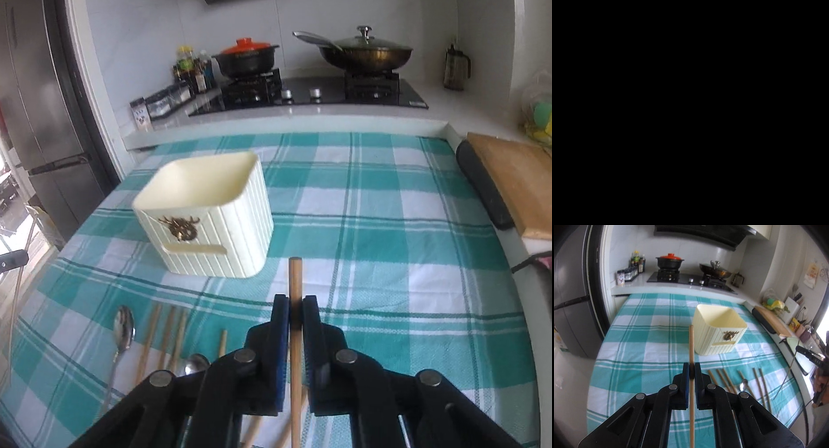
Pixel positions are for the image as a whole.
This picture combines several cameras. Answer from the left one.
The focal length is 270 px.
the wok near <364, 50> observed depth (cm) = 64.2
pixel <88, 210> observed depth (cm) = 110.2
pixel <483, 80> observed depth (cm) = 63.1
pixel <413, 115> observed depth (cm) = 59.9
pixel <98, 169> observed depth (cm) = 89.0
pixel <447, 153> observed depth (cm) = 53.8
